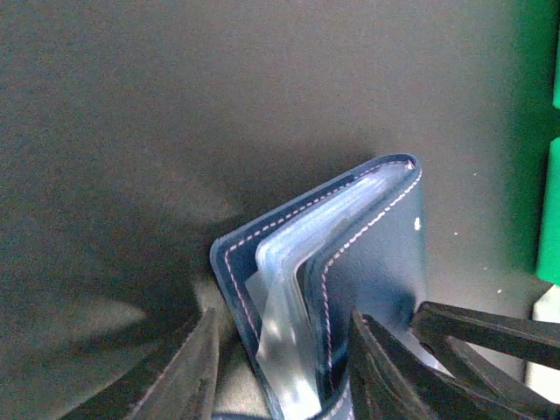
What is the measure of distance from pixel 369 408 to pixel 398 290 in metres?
0.052

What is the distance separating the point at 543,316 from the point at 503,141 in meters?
0.148

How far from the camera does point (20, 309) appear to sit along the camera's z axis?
0.074 m

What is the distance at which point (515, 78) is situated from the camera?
0.185m

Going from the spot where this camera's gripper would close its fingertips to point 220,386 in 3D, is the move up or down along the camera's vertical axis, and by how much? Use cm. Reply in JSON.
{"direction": "down", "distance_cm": 2.2}

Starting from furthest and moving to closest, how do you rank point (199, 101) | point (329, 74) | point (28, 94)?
point (329, 74), point (199, 101), point (28, 94)

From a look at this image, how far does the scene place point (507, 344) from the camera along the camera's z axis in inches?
4.65

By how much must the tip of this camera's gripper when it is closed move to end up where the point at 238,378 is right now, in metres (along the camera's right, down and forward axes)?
(-0.014, 0.021, 0.015)

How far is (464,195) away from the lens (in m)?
0.174

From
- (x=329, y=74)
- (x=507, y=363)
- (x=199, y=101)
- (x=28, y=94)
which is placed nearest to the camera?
(x=28, y=94)

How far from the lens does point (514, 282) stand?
231 millimetres

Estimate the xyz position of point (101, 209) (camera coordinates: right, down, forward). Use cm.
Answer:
(-4.2, -0.1, 8.0)

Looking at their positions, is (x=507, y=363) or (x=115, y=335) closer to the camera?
(x=115, y=335)

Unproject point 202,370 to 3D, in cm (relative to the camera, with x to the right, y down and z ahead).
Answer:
(-1.8, 3.5, 7.7)

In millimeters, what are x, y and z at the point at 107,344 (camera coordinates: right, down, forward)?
(-44, 33, 86)

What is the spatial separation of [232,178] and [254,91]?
2.5 centimetres

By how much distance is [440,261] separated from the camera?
6.71 inches

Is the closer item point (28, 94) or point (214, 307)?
point (28, 94)

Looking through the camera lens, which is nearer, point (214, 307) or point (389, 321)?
point (214, 307)

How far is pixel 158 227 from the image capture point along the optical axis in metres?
0.089

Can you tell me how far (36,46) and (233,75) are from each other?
4.4 centimetres

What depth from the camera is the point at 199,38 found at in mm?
87

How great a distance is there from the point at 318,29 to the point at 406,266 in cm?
8.5

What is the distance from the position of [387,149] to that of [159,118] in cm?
8.7

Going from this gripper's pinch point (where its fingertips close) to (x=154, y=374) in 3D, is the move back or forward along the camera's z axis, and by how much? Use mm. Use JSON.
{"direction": "back", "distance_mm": 36}

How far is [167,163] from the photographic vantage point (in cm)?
8.7

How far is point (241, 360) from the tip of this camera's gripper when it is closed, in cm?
2.5
